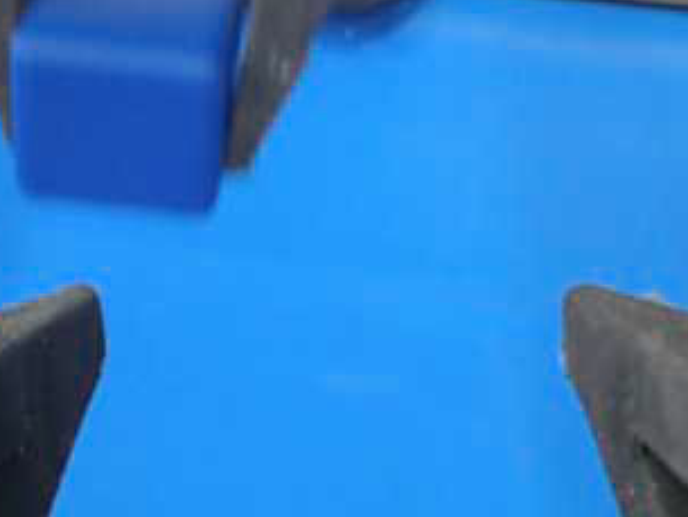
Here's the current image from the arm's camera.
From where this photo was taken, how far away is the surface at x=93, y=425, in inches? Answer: Its depth is about 20.3 inches.
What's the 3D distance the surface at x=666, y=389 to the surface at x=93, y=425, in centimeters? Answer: Around 41.1 centimeters.
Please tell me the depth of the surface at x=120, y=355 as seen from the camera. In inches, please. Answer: About 21.4 inches from the camera.
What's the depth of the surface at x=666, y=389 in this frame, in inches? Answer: 4.9 inches.
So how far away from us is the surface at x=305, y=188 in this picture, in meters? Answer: Maybe 0.640 meters.
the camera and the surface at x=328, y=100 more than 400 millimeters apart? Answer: Yes
